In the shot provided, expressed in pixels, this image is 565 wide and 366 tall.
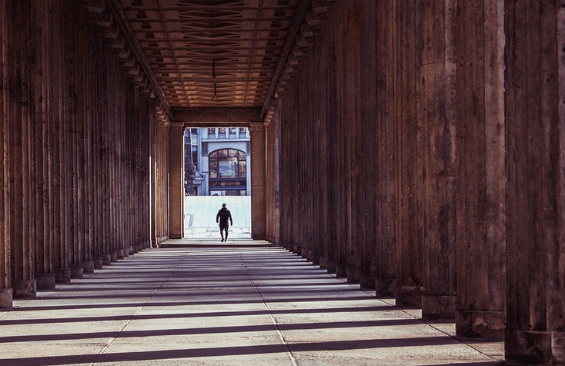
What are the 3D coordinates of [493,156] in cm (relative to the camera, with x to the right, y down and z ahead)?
(229, -29, 1279)

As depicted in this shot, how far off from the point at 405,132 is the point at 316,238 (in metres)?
16.6

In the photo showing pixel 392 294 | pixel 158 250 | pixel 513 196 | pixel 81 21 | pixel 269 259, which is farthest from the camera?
pixel 158 250

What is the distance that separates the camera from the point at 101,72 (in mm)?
36193

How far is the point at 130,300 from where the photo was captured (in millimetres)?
19393

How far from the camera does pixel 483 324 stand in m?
12.9

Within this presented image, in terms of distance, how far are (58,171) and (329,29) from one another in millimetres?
9156

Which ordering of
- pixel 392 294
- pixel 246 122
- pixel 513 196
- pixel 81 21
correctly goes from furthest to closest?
pixel 246 122 → pixel 81 21 → pixel 392 294 → pixel 513 196

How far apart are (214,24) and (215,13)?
185cm

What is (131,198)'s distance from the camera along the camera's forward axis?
4698 centimetres

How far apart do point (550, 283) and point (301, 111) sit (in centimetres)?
3066

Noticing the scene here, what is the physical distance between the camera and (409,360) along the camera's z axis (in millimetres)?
10900

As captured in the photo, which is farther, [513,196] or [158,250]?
[158,250]

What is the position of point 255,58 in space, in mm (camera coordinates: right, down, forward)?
(-1100, -4993, 46911)

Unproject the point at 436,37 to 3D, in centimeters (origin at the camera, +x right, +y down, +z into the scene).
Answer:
(215, -204, 1640)

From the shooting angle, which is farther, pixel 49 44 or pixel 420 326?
pixel 49 44

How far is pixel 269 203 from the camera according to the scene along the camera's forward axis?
65.2 metres

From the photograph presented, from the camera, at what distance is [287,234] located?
4940 centimetres

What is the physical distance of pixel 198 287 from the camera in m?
22.4

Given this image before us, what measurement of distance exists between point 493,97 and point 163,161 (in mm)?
52572

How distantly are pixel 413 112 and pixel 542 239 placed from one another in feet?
25.6

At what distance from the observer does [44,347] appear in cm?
1230

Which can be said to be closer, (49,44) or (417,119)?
(417,119)
